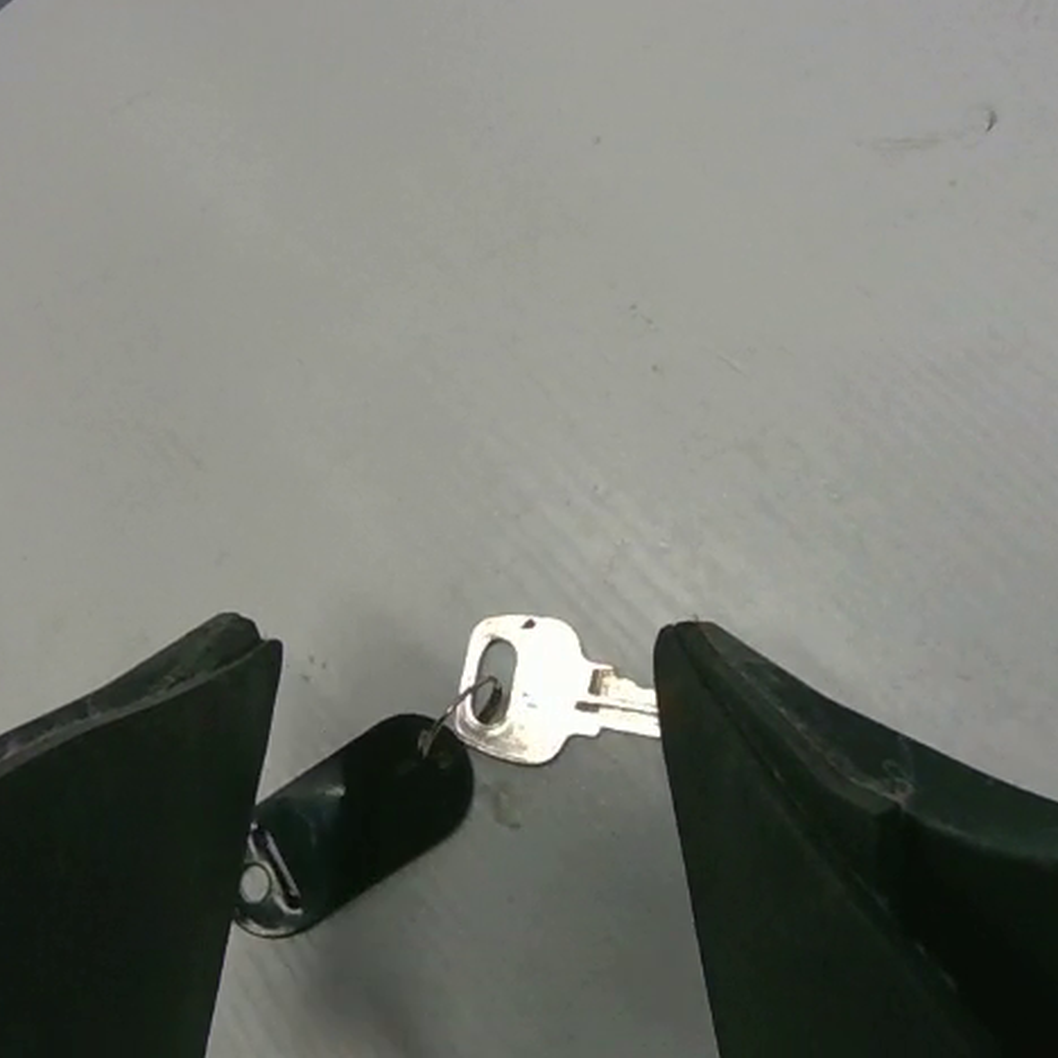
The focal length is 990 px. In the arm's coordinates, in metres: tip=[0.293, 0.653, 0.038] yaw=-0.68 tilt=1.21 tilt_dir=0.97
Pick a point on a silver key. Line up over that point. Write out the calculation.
Silver key: pixel (564, 701)
Going straight down, the gripper lands at: (484, 656)
Offset right in the picture ~ 0.013 m
Offset up in the picture ~ -0.009 m
Picture right, in the arm's axes = (cos(yaw), sin(yaw)) = (cos(-0.68), sin(-0.68)) = (0.778, -0.629)
Picture up, in the arm's axes = (-sin(yaw), cos(yaw)) = (0.629, 0.778)
Move = offset right * picture right + offset up * picture up = 0.013 * (0.778, -0.629) + (-0.009) * (0.629, 0.778) = (0.004, -0.015) m
New position = tip + move = (0.293, 0.653) + (0.004, -0.015) = (0.297, 0.638) m
Distance to move = sqrt(0.004**2 + (-0.015)**2) = 0.016 m
Lined up before moving (within 0.02 m)? 0.016 < 0.02, so yes
